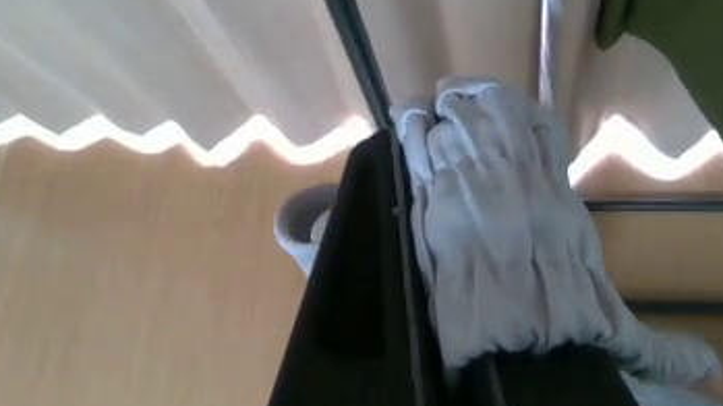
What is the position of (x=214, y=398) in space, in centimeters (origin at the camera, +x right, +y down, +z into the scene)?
(-26.0, 34.6, 120.9)

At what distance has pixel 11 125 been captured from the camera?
1405mm

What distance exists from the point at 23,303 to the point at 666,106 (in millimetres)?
1234

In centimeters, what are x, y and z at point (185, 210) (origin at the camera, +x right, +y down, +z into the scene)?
(-34.5, 1.3, 133.3)

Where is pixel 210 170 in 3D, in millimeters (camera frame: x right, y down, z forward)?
(-299, -65, 1343)

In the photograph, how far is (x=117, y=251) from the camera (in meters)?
1.347

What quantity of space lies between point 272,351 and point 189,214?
0.323 metres

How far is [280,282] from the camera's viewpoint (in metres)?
1.238

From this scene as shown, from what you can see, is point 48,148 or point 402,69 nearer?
point 402,69

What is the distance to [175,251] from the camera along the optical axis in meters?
1.314

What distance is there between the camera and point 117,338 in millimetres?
1293

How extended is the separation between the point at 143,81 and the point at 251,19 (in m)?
0.326

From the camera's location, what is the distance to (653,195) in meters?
1.089

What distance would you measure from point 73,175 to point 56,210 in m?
0.080

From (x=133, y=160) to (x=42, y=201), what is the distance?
0.222 metres

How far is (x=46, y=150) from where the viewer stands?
1.465 meters

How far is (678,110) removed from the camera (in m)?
0.960

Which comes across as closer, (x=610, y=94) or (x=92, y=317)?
(x=610, y=94)

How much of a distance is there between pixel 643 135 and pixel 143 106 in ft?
2.761

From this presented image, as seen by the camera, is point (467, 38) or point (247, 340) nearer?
point (467, 38)

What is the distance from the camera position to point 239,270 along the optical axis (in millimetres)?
1267
